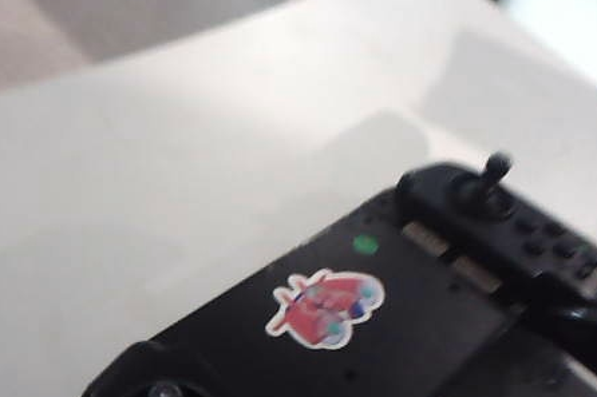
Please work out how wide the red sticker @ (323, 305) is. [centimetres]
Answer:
approximately 3.5 centimetres
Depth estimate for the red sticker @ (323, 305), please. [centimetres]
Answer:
approximately 23.0 centimetres
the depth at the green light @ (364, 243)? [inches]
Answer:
approximately 10.0 inches
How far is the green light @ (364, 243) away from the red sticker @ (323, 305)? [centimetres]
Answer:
approximately 3.9 centimetres
